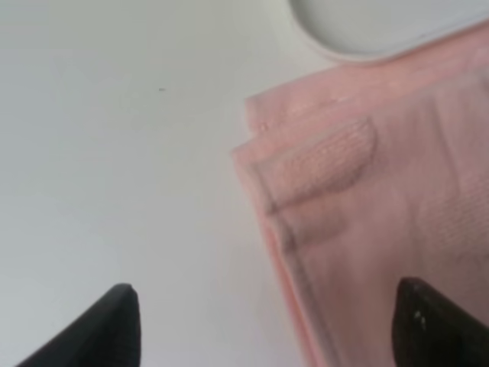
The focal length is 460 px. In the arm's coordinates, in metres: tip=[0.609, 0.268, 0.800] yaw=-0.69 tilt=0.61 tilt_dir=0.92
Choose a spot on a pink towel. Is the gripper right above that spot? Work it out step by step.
Pink towel: pixel (360, 213)
Going straight down, the gripper lands at: (261, 294)
Error right in the image ≈ 0.036 m
Error up in the image ≈ 0.029 m
Image right, in the arm's axes = (cos(yaw), sin(yaw)) = (cos(-0.69), sin(-0.69)) = (0.771, -0.637)
Image up, in the arm's axes = (-sin(yaw), cos(yaw)) = (0.637, 0.771)
Move = error right * image right + error up * image up = 0.036 * (0.771, -0.637) + 0.029 * (0.637, 0.771) = (0.046, -0.001) m
Target = tip + move = (0.609, 0.268) + (0.046, -0.001) = (0.655, 0.267) m
Length of the move = sqrt(0.046^2 + (-0.001)^2) = 0.046 m
Lined up (within 0.02 m)? 0.046 >= 0.02, so no
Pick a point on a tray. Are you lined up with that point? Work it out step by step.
Tray: pixel (382, 26)
Going straight down, the gripper lands at: (261, 294)
Error right in the image ≈ 0.048 m
Error up in the image ≈ 0.102 m
Image right, in the arm's axes = (cos(yaw), sin(yaw)) = (cos(-0.69), sin(-0.69)) = (0.771, -0.637)
Image up, in the arm's axes = (-sin(yaw), cos(yaw)) = (0.637, 0.771)
Move = error right * image right + error up * image up = 0.048 * (0.771, -0.637) + 0.102 * (0.637, 0.771) = (0.102, 0.048) m
Target = tip + move = (0.609, 0.268) + (0.102, 0.048) = (0.711, 0.316) m
Length of the move = sqrt(0.102^2 + 0.048^2) = 0.113 m
Lined up (within 0.02 m)? 0.113 >= 0.02, so no
